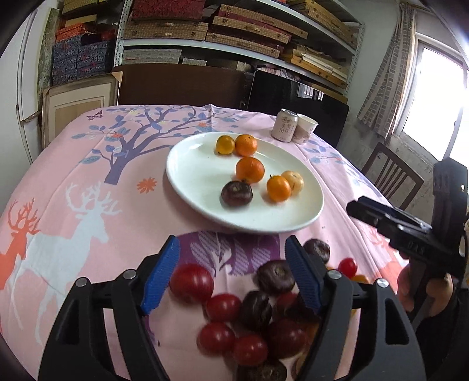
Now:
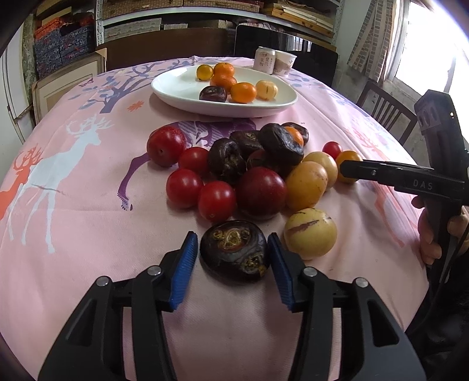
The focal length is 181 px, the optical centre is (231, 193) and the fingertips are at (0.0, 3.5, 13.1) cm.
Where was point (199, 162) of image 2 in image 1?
[229, 313]
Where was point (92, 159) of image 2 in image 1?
[100, 267]
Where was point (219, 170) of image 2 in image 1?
[251, 326]
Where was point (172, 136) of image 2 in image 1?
[199, 279]
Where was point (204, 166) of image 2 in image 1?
[234, 316]
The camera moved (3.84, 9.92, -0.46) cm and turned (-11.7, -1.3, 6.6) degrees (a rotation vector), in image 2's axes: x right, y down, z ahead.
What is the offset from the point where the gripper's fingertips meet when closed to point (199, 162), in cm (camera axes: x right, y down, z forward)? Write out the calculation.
Same point in image 1: (229, 313)
Lens distortion: too large to triangulate
Depth ~ 14.7 cm
Right of the camera = (x - centre x) * depth / focal length = (199 - 231) * 14.7 / 181 = -2.6 cm
Down from the camera = (y - centre y) * depth / focal length = (162 - 193) * 14.7 / 181 = -2.5 cm
From the fingertips = (right, down, depth) - fingertips = (-2.6, -2.5, 14.7) - (0.0, 3.5, 13.1) = (-2.6, -6.0, 1.6) cm
If I closed now, would that point be between the fingertips? no
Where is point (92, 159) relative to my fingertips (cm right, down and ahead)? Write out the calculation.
Same point in image 1: (100, 267)
Lens distortion: too large to triangulate
Depth ~ 16.2 cm
Right of the camera ~ -16.3 cm
Down from the camera ~ -3.9 cm
From the fingertips = (right, down, depth) - fingertips = (-16.3, -3.9, 16.2) - (0.0, 3.5, 13.1) = (-16.3, -7.4, 3.1) cm
If I closed now, would that point be between the fingertips? no
